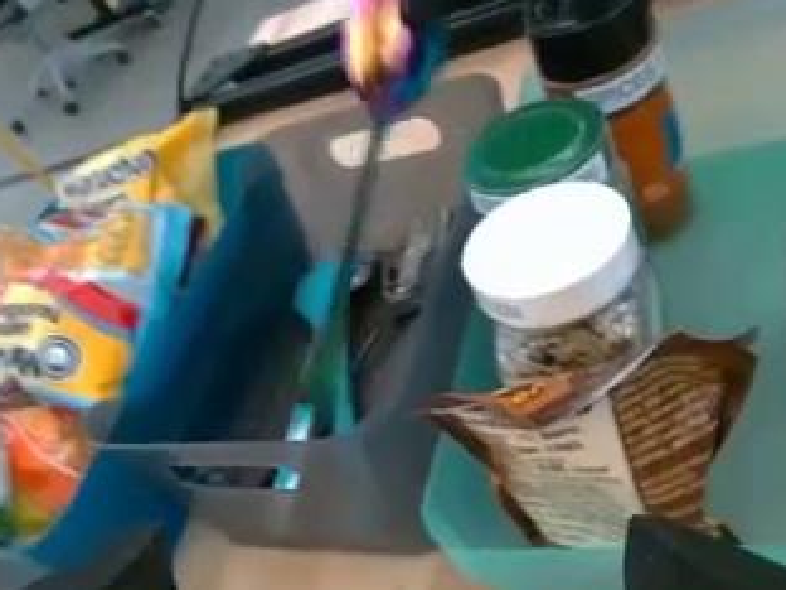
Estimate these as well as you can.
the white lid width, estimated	1.7 in
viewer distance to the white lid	8.2 in
